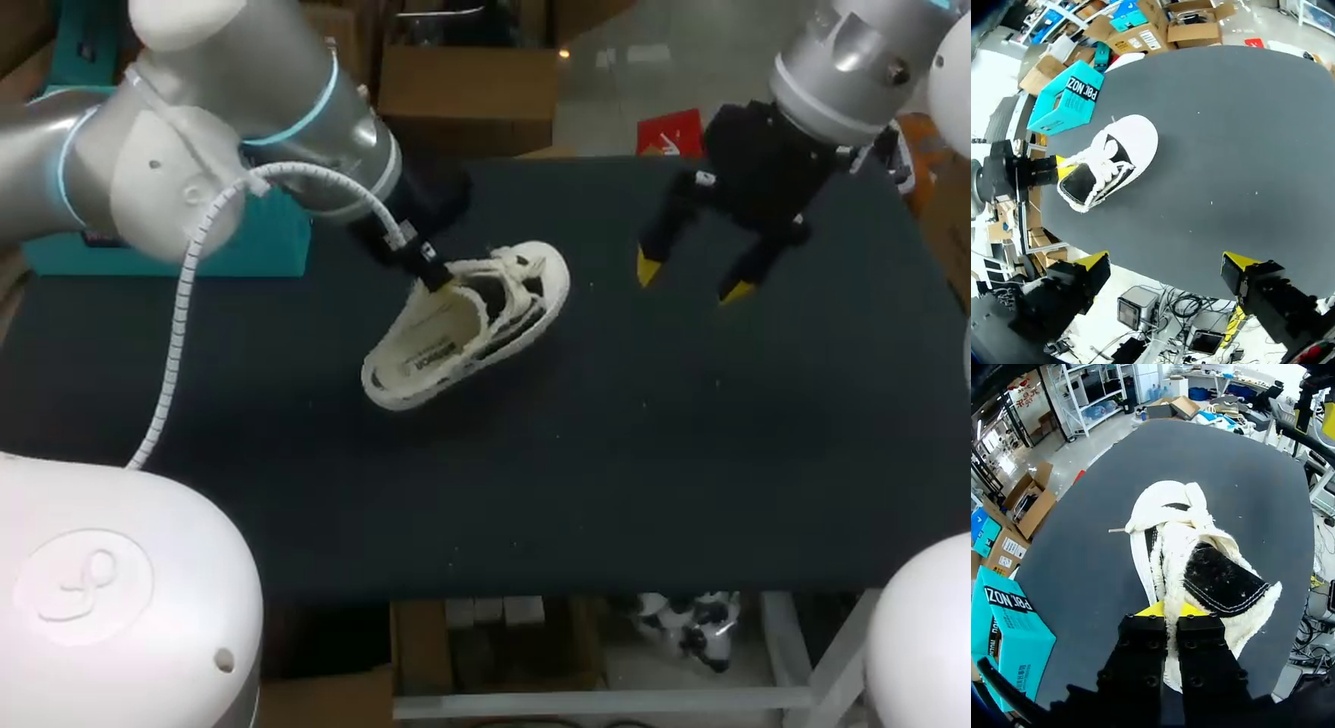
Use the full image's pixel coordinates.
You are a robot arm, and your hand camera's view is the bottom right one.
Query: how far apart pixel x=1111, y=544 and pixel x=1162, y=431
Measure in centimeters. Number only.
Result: 48.0
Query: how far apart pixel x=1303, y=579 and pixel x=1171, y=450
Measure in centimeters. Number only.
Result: 49.5
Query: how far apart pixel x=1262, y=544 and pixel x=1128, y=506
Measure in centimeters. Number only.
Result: 30.3
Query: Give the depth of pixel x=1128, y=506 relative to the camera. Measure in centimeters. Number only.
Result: 35.8
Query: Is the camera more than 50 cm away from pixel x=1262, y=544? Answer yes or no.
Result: no
